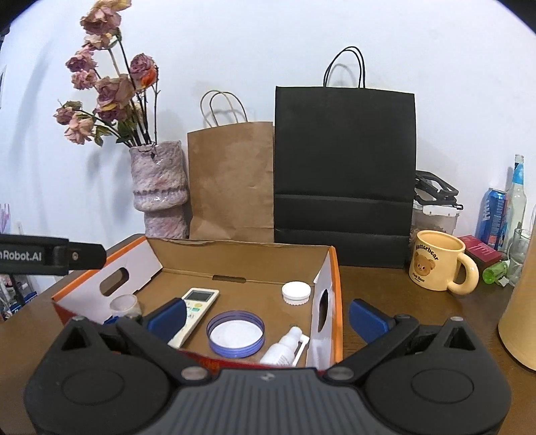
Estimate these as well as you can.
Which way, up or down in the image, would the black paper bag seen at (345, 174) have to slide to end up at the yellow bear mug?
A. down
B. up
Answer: A
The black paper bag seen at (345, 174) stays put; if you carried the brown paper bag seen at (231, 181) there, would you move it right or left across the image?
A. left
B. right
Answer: B
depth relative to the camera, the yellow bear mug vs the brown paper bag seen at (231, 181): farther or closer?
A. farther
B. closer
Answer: B
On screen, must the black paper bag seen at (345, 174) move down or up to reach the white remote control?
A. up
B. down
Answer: B
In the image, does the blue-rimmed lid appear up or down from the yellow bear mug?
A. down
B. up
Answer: A
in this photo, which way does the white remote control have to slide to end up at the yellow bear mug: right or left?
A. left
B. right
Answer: B
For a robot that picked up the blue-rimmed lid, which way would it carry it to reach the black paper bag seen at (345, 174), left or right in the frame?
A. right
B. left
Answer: A
